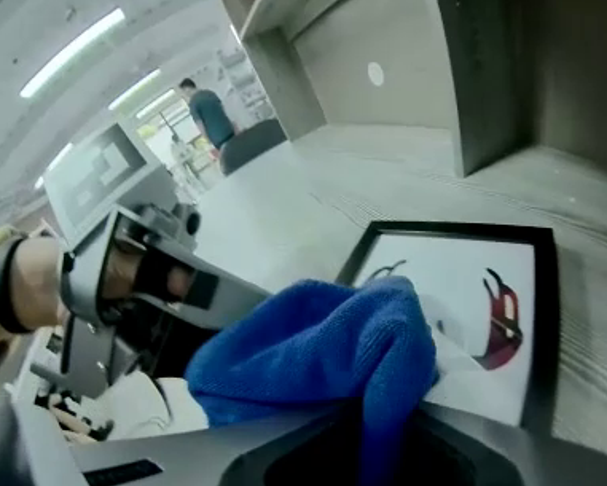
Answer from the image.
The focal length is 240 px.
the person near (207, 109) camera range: 303.3 centimeters
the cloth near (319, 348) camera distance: 10.2 centimeters
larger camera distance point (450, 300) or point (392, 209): point (392, 209)
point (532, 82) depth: 17.3 centimeters
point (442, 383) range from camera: 9.4 centimeters
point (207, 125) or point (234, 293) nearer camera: point (234, 293)
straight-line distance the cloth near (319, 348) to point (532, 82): 35.5 centimeters
